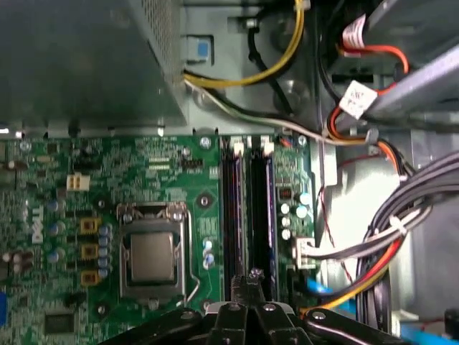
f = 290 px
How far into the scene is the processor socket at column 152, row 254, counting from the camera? 20.1 centimetres
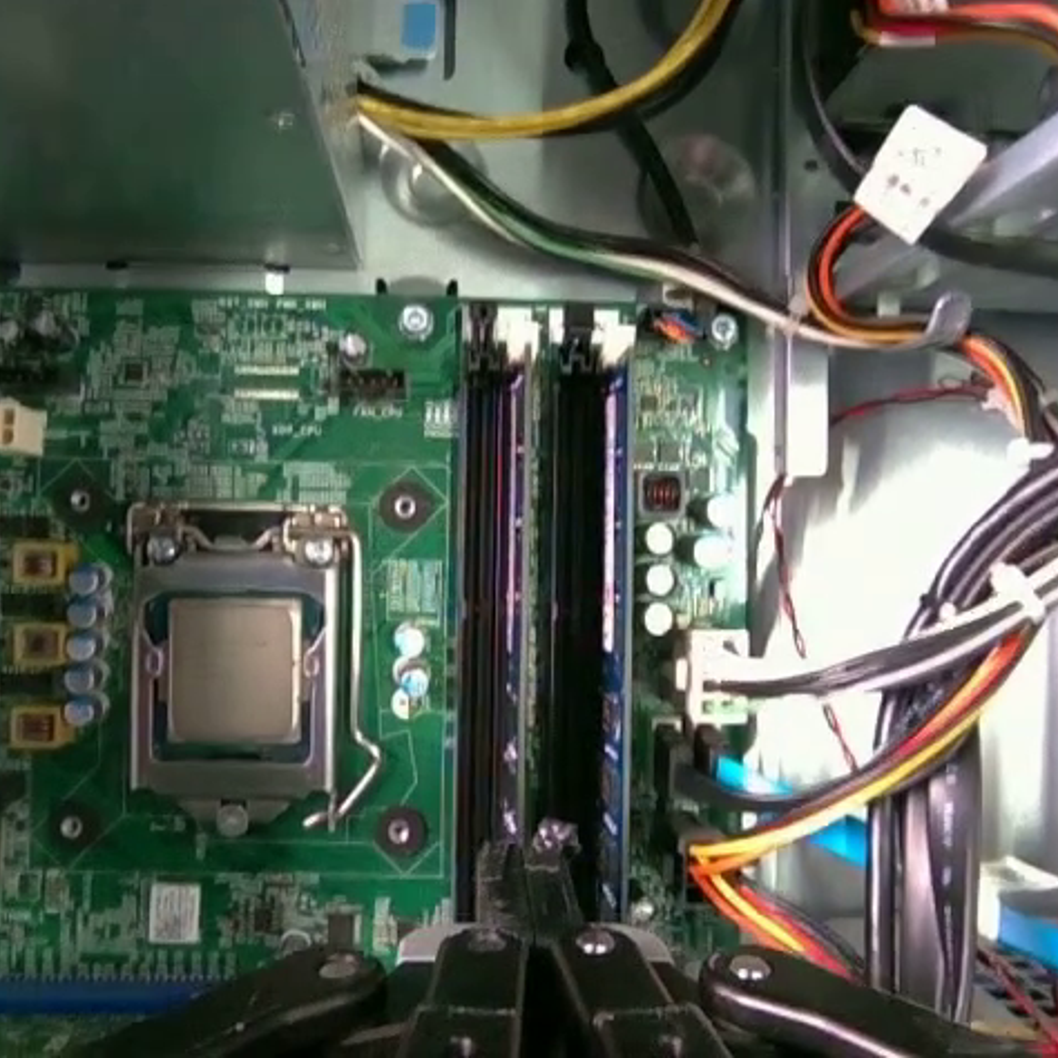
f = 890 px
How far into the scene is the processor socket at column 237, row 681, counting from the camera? 19.9 centimetres
